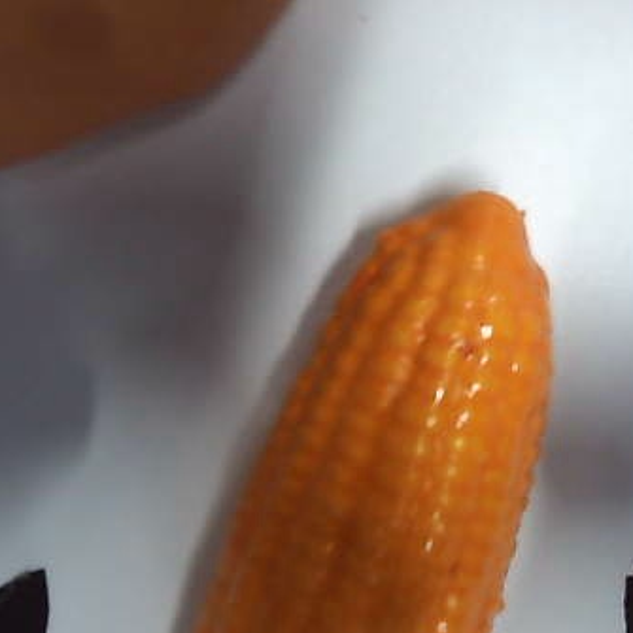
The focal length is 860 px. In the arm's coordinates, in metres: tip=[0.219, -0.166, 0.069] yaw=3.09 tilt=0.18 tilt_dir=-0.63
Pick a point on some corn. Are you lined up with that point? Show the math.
Corn: at (367, 552)
Going straight down, the gripper lands at: (350, 566)
Offset right in the image ≈ 0.003 m
Offset up in the image ≈ 0.002 m
Image right, in the arm's axes = (cos(yaw), sin(yaw)) = (cos(3.09), sin(3.09)) = (-0.999, 0.052)
Image up, in the arm's axes = (-sin(yaw), cos(yaw)) = (-0.052, -0.999)
Move = offset right × image right + offset up × image up = 0.003 × (-0.999, 0.052) + 0.002 × (-0.052, -0.999) = (-0.003, -0.002) m
New position = tip + move = (0.219, -0.166) + (-0.003, -0.002) = (0.216, -0.168) m
Distance to move = √((-0.003)² + (-0.002)²) = 0.004 m
Lined up (within 0.02 m)? 0.004 < 0.02, so yes
